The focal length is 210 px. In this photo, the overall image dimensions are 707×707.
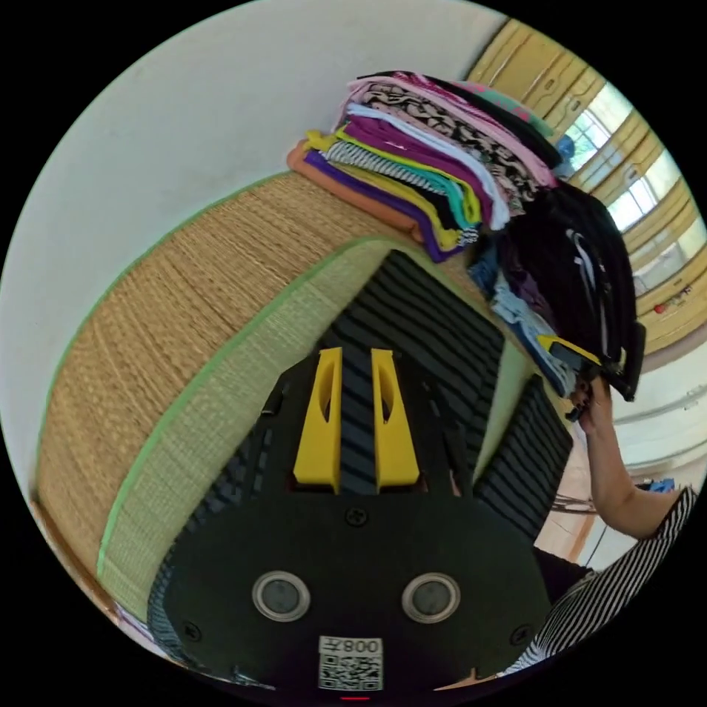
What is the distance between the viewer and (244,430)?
0.202 m

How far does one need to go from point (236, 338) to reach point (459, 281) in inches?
15.65

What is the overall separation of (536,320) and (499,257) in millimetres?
143

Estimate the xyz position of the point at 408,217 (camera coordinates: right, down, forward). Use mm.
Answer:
(96, -240, 316)

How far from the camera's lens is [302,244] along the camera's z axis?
11.61 inches

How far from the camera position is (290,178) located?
0.340 m

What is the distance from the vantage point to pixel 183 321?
0.699 ft

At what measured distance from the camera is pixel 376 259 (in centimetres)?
32.1

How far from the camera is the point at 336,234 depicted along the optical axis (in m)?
0.319

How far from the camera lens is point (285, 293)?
0.261 m

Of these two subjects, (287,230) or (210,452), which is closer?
(210,452)

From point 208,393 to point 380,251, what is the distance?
1.079 feet

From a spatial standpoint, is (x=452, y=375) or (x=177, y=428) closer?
(x=177, y=428)

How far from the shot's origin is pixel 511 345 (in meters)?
0.360

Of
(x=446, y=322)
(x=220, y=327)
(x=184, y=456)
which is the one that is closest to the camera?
(x=184, y=456)

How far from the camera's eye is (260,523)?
0.042 metres

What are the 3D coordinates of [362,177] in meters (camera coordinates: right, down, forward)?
(0.016, -0.320, 0.300)

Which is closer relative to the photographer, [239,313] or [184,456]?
[184,456]

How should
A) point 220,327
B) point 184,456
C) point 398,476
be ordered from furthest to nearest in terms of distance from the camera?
point 220,327 → point 184,456 → point 398,476

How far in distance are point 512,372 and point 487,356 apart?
0.325 feet

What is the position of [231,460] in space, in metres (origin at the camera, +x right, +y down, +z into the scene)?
(-0.132, 0.114, 0.184)

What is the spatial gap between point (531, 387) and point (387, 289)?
0.338m

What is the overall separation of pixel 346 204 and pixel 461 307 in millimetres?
296
